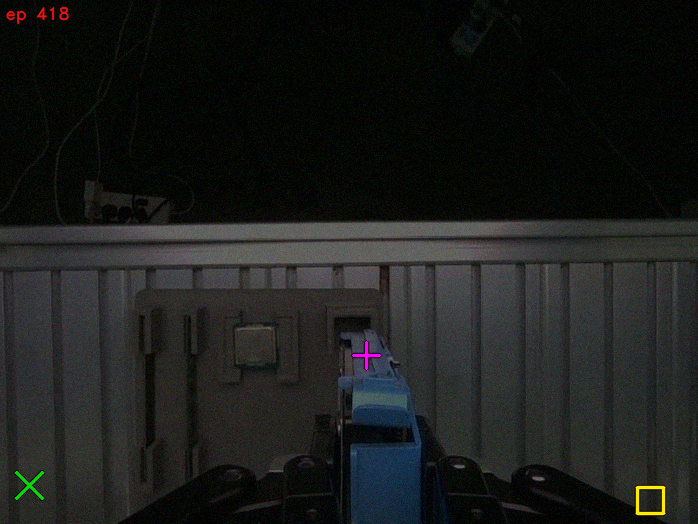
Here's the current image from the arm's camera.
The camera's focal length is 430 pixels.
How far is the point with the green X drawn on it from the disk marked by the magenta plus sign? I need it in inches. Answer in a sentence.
The actual distance between the point with the green X drawn on it and the disk marked by the magenta plus sign is close to 14.2 inches.
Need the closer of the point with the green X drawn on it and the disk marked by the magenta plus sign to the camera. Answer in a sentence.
When the point with the green X drawn on it and the disk marked by the magenta plus sign are compared by distance to the camera, the closer is the disk marked by the magenta plus sign.
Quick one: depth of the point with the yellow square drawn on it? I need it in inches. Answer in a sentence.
The point with the yellow square drawn on it has a depth from the camera of 15.2 inches.
